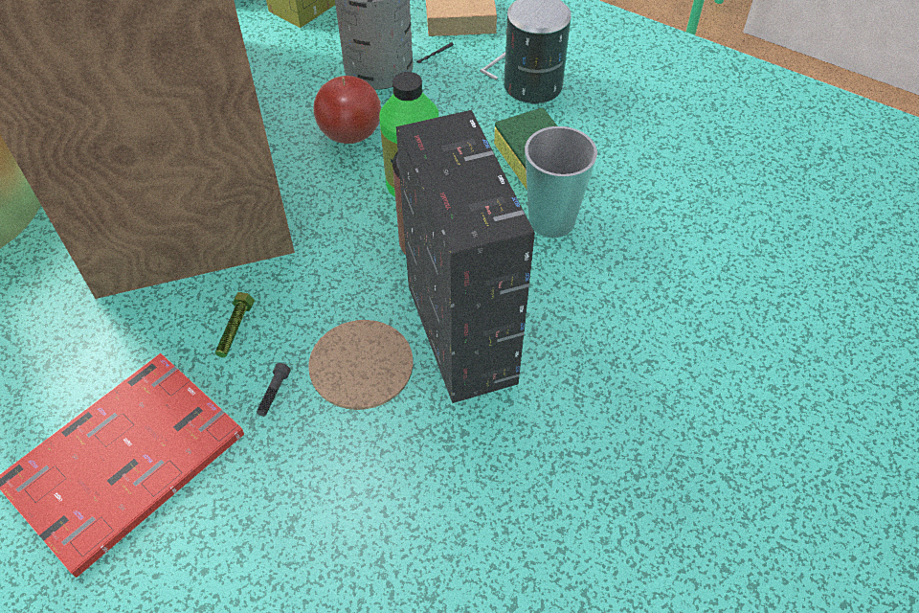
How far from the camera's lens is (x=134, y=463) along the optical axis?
0.74 m

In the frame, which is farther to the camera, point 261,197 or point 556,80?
point 556,80

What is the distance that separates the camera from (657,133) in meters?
1.02

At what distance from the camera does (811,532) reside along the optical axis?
720 millimetres

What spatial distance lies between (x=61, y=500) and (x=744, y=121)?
84.8 cm

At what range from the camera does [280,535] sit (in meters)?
0.72

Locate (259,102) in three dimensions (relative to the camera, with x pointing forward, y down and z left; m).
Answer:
(1.049, -0.253, 0.248)

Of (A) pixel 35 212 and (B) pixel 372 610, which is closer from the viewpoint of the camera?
(B) pixel 372 610

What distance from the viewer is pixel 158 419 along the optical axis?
0.77 m

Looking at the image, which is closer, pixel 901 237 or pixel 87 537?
pixel 87 537

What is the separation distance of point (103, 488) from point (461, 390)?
1.062 ft

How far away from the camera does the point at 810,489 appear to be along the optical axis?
0.74m

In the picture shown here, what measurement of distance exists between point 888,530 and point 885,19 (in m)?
2.01

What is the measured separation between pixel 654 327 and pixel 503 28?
51.1 centimetres

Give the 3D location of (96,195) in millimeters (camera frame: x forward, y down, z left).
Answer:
(766, -100, 329)

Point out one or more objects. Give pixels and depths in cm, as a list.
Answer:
- book (118, 463): 74.5 cm
- bolt (273, 388): 79.0 cm

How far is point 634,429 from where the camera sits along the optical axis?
2.553 ft

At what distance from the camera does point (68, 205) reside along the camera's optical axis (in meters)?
0.77
